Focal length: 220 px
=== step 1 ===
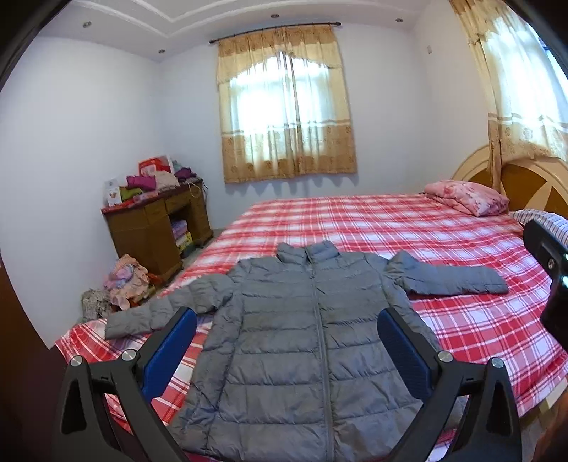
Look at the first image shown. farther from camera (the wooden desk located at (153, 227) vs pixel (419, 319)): the wooden desk located at (153, 227)
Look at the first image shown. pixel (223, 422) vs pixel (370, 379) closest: pixel (223, 422)
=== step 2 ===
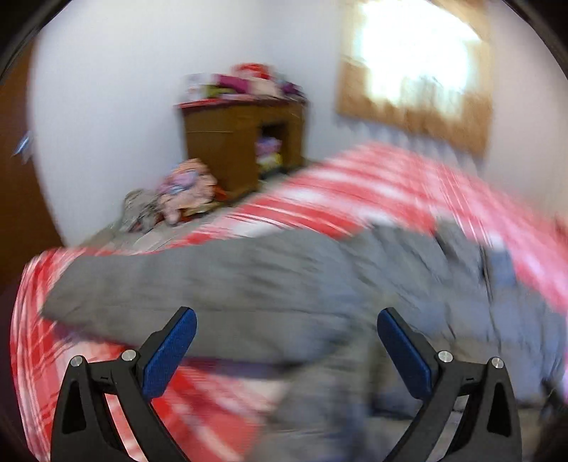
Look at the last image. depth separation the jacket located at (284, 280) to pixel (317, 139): 183 cm
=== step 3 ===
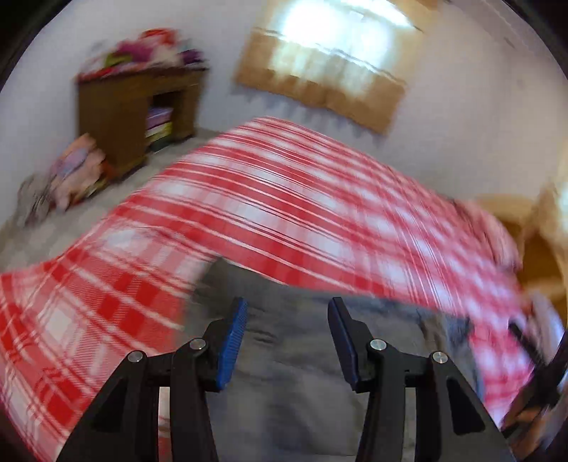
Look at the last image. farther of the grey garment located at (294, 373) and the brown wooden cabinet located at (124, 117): the brown wooden cabinet
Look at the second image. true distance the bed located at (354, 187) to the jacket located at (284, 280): 37 cm
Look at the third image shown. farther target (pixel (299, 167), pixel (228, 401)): pixel (299, 167)
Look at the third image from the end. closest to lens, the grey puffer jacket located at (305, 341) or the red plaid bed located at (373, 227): the grey puffer jacket
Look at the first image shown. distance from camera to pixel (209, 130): 215 cm
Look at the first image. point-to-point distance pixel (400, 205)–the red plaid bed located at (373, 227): 45 cm
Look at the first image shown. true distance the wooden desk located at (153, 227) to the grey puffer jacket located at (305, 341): 165 cm
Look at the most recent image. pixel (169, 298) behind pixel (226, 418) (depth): 7 cm
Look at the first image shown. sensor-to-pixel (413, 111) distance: 178 cm
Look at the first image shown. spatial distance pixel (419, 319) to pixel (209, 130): 256 cm
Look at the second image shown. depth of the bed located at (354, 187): 49 cm
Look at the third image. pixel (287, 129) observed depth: 95 cm
